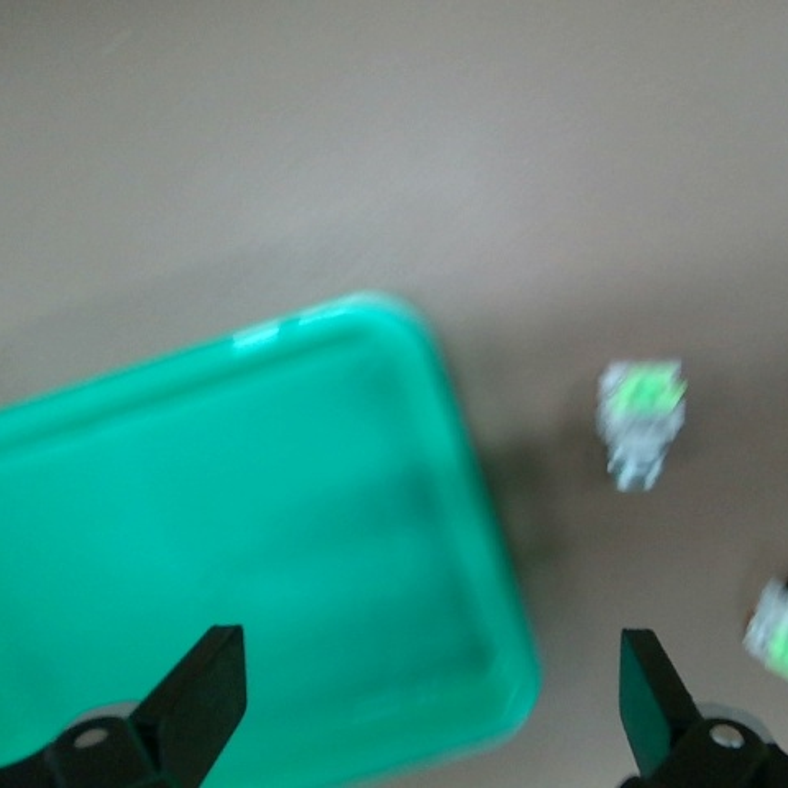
In the wrist camera view, aligning the jaws with the green buttons takes a move of 0.100 m right and 0.035 m up.
Projected onto the approach axis, the distance from the fingertips to the green tray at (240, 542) comes to 0.204 m.
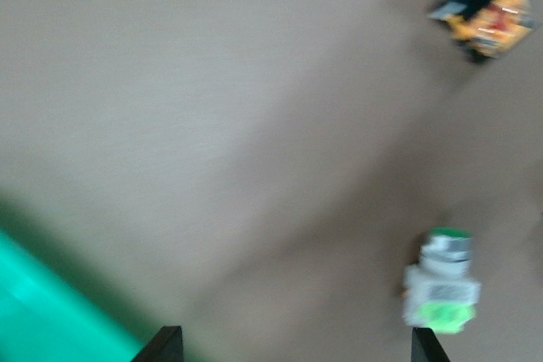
In the wrist camera view, aligning the jaws with the green tray at (40, 345) takes a move of 0.169 m left and 0.044 m down.
Projected onto the approach axis, the distance from the fingertips to the green tray at (40, 345) comes to 0.076 m.
